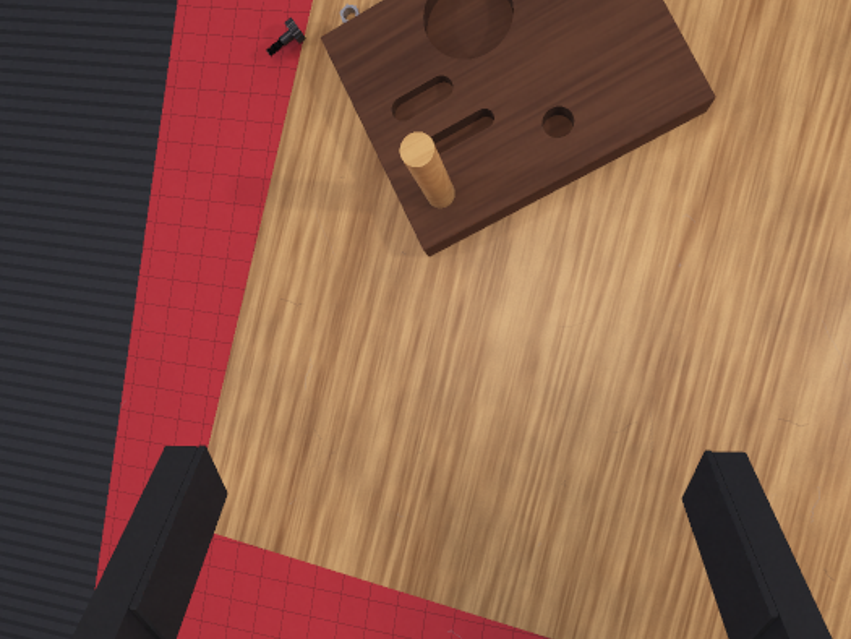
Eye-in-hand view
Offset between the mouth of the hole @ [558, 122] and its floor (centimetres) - 1cm
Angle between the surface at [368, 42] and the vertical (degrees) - 90°
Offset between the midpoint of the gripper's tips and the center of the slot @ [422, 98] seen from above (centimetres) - 16cm
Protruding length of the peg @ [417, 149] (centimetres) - 6cm
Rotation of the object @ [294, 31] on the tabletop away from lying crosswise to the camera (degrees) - 36°
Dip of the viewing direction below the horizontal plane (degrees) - 77°
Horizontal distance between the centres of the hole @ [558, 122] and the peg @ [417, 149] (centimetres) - 7cm
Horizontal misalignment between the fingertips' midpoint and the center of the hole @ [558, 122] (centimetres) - 14cm
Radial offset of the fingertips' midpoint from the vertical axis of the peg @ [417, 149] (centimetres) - 11cm
